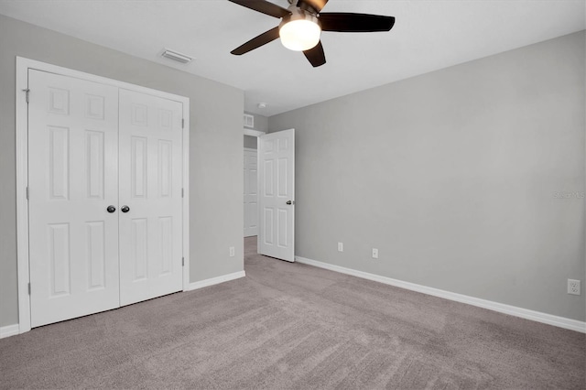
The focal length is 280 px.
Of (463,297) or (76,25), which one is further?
(463,297)

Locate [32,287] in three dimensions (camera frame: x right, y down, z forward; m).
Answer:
(-2.14, 0.75, 2.33)

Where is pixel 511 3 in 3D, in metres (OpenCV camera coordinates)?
(1.54, -1.36, 2.01)

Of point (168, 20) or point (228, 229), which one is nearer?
point (168, 20)

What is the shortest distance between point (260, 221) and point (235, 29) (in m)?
3.23

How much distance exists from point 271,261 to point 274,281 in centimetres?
99

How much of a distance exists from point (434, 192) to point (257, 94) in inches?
102

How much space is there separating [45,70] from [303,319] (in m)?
3.06

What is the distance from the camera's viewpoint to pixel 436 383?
1720mm

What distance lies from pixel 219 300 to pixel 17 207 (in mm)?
1884

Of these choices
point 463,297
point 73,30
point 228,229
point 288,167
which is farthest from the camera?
point 288,167

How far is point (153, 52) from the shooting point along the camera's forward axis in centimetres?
277

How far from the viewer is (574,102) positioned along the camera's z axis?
2385 millimetres

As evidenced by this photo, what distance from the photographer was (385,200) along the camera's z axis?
11.8ft

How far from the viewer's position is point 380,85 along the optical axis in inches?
141

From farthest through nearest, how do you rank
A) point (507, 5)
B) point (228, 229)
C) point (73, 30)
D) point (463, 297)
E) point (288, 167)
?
point (288, 167), point (228, 229), point (463, 297), point (73, 30), point (507, 5)

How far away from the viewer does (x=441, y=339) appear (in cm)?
223

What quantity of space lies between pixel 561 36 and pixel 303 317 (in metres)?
3.32

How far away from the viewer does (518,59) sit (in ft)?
8.64

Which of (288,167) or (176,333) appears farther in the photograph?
(288,167)

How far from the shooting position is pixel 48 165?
240 centimetres

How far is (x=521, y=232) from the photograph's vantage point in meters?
2.63

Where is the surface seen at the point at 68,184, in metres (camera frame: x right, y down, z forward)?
(-1.97, -0.09, 2.48)
